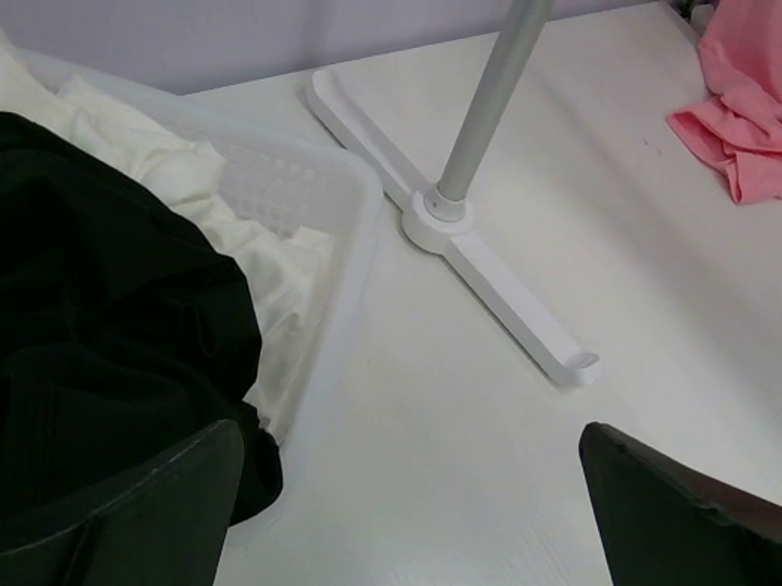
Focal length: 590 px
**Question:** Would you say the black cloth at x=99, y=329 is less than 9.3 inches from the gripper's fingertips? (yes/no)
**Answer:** yes

